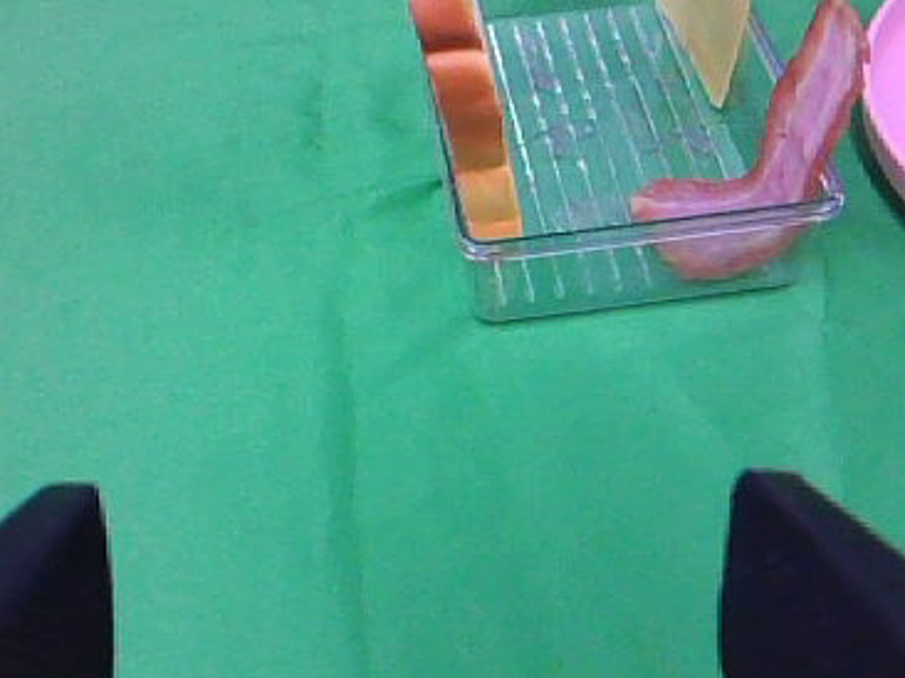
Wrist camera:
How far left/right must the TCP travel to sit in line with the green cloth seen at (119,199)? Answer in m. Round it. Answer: left: 0.11
